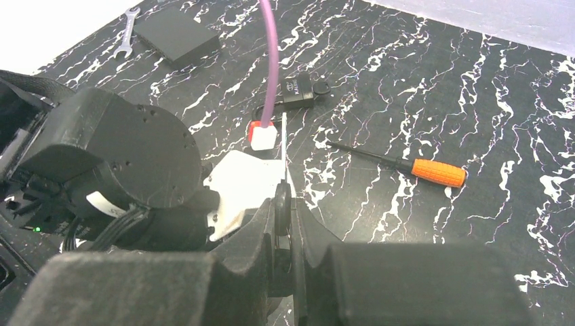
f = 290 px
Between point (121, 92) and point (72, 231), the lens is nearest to point (72, 231).
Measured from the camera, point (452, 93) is 47 centimeters away.
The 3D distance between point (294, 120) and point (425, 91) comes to 22 centimeters.
